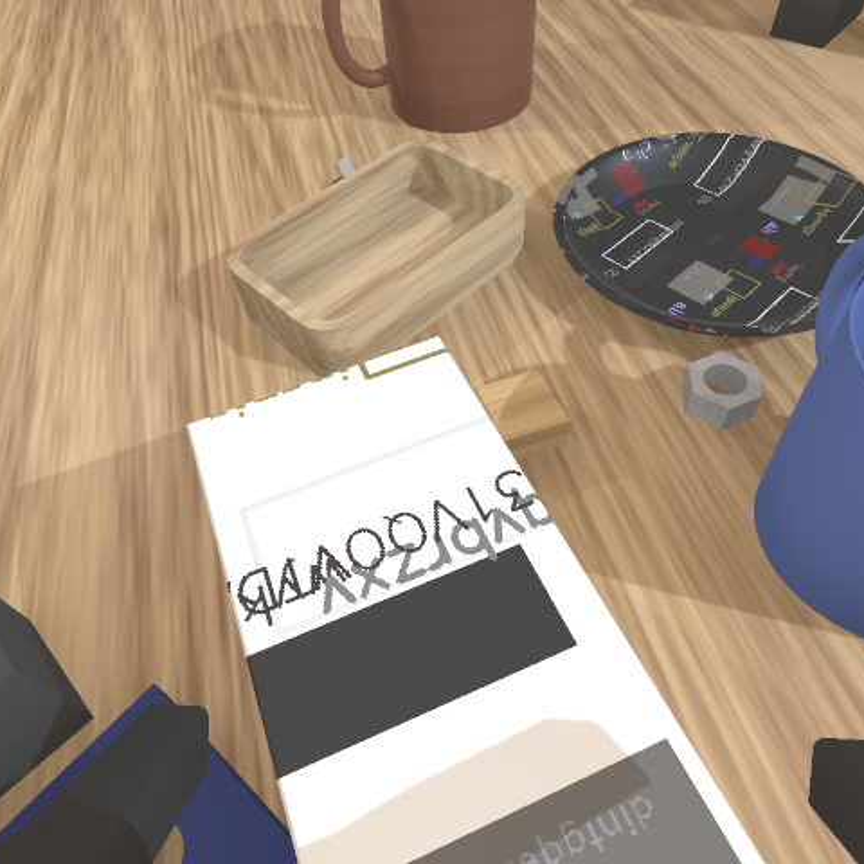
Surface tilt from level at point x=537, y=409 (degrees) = 0°
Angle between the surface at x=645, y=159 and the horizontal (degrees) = 41°
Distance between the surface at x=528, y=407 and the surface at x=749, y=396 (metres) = 0.084 meters
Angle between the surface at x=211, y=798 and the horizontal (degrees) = 0°
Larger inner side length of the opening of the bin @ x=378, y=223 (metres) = 0.120 meters
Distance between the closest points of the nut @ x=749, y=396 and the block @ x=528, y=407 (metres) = 0.050 meters
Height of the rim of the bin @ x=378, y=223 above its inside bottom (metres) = 0.024 meters
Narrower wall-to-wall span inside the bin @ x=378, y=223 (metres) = 0.071 meters
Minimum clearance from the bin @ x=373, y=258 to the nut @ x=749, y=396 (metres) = 0.104 meters
